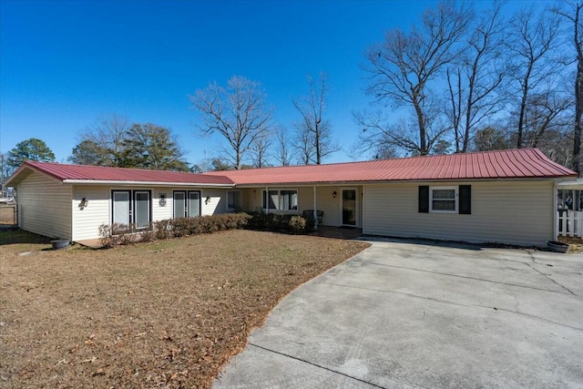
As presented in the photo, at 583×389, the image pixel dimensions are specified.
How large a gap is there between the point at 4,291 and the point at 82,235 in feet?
19.0

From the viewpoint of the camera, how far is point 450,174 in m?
10.7

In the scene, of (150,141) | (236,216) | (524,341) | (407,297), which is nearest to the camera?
(524,341)

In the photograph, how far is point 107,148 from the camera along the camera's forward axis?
3791 cm

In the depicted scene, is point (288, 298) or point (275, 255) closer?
point (288, 298)

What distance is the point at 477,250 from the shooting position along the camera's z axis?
9.06 meters

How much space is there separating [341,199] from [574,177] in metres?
8.64

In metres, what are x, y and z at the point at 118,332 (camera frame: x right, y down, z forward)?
(-2.30, 1.84, 3.76)

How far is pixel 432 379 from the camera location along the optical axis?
9.03 feet

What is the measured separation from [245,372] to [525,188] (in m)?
10.8

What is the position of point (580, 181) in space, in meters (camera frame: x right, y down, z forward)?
(12.57, -0.55, 12.27)

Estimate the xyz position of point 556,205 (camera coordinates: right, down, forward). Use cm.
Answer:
(844, 35, 901)

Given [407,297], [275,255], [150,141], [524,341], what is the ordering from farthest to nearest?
1. [150,141]
2. [275,255]
3. [407,297]
4. [524,341]

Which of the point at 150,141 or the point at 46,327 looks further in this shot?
the point at 150,141

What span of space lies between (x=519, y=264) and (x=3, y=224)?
2423 centimetres

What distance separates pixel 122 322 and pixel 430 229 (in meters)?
10.6

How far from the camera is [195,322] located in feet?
13.3

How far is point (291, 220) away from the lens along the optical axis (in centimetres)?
1294

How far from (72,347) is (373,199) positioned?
11.1 m

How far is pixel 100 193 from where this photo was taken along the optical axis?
443 inches

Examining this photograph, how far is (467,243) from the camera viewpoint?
1020 cm

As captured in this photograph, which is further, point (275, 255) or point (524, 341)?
point (275, 255)

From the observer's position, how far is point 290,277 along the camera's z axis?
618cm
